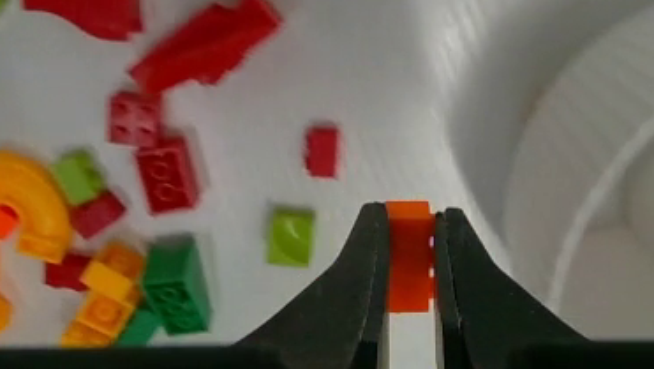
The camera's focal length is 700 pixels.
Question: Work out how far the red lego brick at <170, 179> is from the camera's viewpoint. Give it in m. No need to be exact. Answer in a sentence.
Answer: In this image, the depth of the red lego brick at <170, 179> is roughly 0.24 metres.

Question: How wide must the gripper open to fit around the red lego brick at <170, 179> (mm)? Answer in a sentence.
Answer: From the image, the width of the red lego brick at <170, 179> is estimated at 17 millimetres.

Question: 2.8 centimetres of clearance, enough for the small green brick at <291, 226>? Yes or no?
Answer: Yes.

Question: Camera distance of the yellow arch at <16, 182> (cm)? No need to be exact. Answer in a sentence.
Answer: From where the picture was taken, the yellow arch at <16, 182> is about 24 centimetres away.

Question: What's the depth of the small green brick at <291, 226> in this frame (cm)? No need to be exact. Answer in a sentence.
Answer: The small green brick at <291, 226> appears at a camera distance of 25 centimetres.

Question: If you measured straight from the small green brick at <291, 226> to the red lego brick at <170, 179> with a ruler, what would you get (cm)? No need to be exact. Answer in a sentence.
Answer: distance from the small green brick at <291, 226> to the red lego brick at <170, 179> is roughly 4 centimetres

